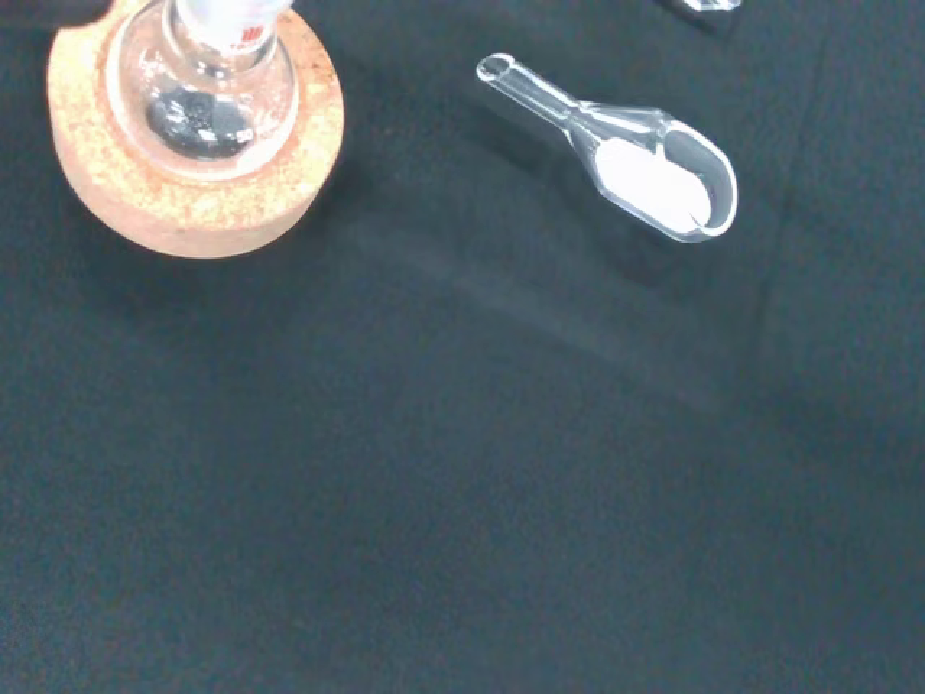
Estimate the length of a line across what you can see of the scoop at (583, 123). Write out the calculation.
Physical span ~ 10.8 cm
Opposite edges: (480, 61), (735, 216)
Span in the image = sqrt((735 - 480)**2 + (216 - 61)**2) = 298 px
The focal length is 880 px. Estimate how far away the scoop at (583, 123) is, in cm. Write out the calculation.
Distance from the camera = focal length * physical span / span in the image = 880 * 10.8 / 298 = 31.9 cm
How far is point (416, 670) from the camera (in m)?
0.268
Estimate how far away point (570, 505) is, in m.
0.298
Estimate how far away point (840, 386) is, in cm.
35.2
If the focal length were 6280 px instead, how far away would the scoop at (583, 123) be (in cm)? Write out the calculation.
Distance from the camera = focal length * physical span / span in the image = 6280 * 10.8 / 298 = 227.6 cm
